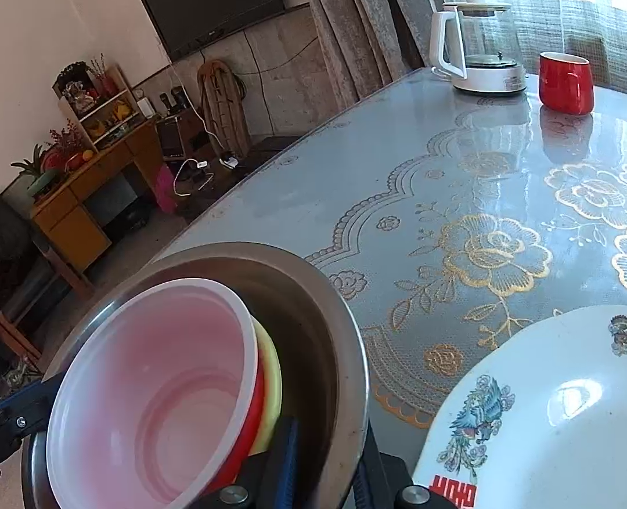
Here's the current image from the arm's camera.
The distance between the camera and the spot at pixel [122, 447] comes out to 138 millimeters.
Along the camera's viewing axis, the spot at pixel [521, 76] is 475 millimeters out.
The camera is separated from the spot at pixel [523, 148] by 355 millimeters.
